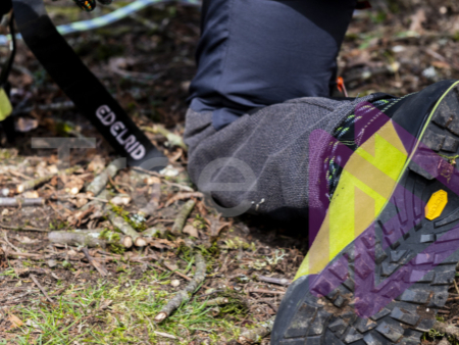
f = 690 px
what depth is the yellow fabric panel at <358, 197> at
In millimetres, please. Approximately 581 mm.
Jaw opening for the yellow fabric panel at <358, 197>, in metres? Just about 0.041 m.
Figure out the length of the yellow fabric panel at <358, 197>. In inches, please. Approximately 5.7 in.
